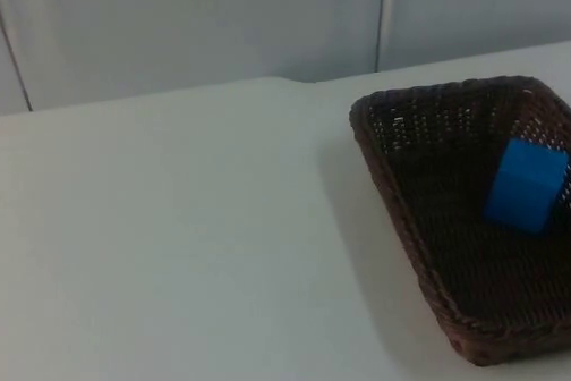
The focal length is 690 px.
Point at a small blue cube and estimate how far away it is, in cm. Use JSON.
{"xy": [531, 170], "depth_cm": 55.7}
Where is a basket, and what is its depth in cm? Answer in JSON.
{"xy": [509, 293], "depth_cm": 54.0}
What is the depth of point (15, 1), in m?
0.67
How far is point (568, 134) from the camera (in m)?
0.60
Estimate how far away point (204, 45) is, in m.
0.75
